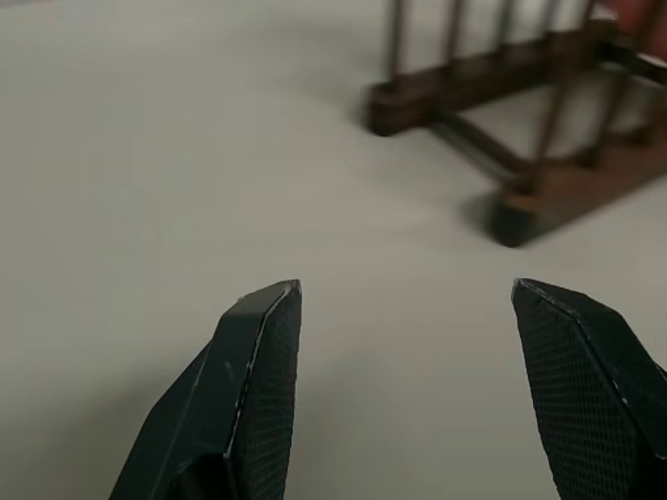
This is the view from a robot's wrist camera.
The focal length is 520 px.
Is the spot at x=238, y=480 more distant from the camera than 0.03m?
Yes
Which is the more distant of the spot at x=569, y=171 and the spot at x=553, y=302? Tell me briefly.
The spot at x=569, y=171 is more distant.
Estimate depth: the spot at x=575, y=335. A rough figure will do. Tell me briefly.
Depth: 0.07m.
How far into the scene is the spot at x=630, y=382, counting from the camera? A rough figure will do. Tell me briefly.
Roughly 0.06m.
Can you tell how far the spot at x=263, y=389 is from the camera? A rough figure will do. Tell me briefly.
Maybe 0.07m.
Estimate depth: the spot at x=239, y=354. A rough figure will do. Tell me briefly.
I'd estimate 0.07m.
